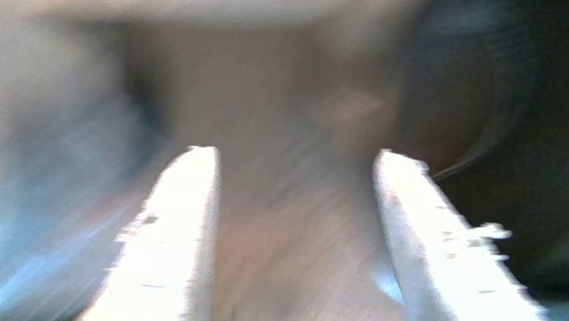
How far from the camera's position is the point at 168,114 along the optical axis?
52.0 centimetres

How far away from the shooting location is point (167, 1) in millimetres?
497

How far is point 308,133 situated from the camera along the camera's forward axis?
1.714ft

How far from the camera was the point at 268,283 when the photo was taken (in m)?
0.556

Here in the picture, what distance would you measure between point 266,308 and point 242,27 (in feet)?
1.127

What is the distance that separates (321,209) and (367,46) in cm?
19.3

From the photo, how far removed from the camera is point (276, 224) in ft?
1.775

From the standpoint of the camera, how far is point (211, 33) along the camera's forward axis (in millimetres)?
505

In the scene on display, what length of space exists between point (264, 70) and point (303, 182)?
137 mm

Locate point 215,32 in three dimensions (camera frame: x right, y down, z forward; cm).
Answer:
(-7.8, -14.2, 50.5)

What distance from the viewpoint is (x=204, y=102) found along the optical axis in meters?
0.518

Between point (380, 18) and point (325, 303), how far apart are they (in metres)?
0.345

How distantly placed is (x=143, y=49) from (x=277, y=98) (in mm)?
162

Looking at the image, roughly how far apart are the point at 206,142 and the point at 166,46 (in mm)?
118

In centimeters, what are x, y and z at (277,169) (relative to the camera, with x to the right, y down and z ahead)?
(-0.9, 1.1, 52.9)

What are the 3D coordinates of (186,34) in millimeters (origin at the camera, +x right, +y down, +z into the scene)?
(-111, -141, 505)

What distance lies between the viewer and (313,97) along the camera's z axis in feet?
1.694

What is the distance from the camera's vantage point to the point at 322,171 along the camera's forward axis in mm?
530
